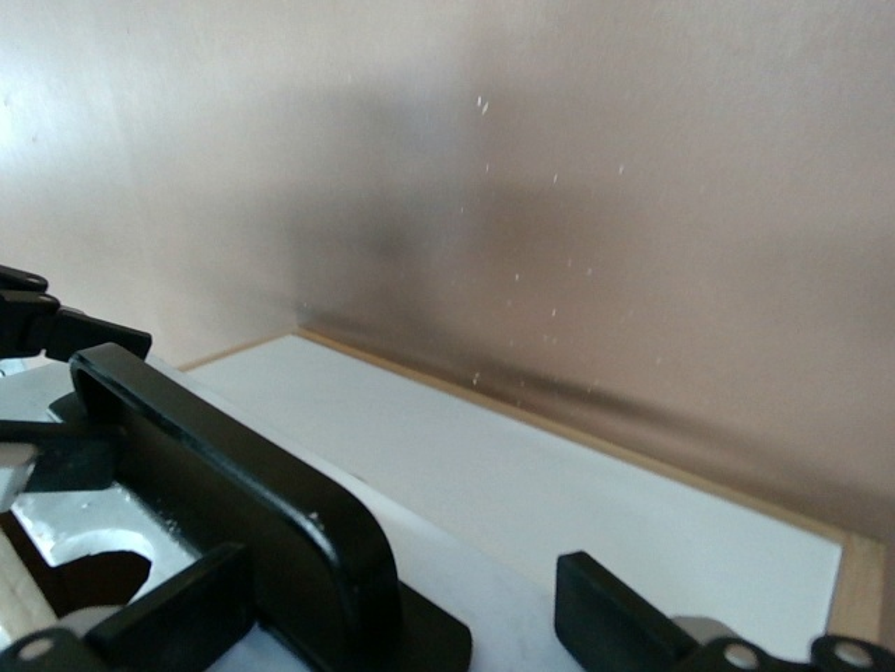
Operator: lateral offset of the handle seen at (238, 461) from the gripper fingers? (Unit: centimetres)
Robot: Left 3.0cm
